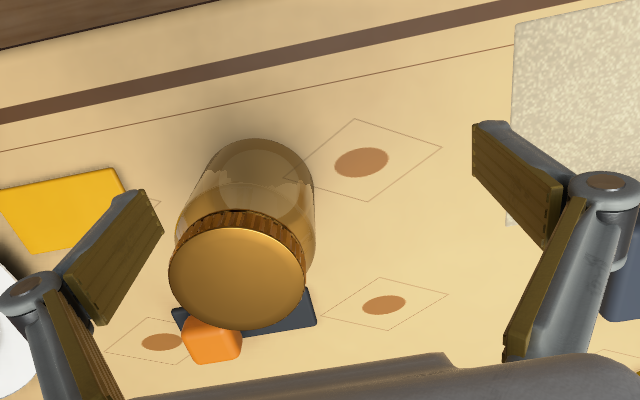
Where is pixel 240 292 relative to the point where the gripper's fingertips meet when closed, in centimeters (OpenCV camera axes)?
(-3.7, 5.8, 3.1)

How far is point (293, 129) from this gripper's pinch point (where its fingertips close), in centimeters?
11.2

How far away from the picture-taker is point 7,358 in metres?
0.359

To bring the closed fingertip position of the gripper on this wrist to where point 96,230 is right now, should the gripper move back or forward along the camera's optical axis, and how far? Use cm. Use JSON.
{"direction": "back", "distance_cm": 3.0}

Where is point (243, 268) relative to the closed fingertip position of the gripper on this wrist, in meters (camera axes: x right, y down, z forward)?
(-0.034, 0.044, 0.024)

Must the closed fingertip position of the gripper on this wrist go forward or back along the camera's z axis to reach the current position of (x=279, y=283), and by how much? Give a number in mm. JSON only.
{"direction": "forward", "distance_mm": 29}

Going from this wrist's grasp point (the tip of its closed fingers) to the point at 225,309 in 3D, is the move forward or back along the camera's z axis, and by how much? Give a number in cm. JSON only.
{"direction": "forward", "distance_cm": 3.7}

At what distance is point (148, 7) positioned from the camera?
3.088 ft

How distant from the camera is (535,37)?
248 mm

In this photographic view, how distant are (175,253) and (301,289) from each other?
6.7 cm

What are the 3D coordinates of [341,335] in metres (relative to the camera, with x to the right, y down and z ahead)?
(0.021, 0.134, 0.380)

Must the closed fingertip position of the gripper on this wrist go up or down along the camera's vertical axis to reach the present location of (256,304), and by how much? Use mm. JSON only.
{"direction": "down", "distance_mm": 66}

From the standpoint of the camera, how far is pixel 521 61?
255 mm

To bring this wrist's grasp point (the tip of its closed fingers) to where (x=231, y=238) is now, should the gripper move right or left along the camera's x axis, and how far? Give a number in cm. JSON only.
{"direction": "left", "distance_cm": 3.8}

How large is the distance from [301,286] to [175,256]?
6.6cm

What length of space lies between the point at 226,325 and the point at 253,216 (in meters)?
0.068

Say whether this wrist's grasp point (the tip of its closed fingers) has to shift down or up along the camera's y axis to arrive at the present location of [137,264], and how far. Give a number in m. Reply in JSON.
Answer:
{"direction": "down", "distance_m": 0.035}

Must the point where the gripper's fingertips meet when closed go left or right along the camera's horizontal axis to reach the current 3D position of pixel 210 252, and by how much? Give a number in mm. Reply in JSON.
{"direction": "left", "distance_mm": 49}

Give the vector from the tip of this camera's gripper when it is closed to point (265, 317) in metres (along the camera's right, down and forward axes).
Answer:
(-0.025, 0.074, 0.041)

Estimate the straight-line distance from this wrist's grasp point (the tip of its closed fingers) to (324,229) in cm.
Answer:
14.9
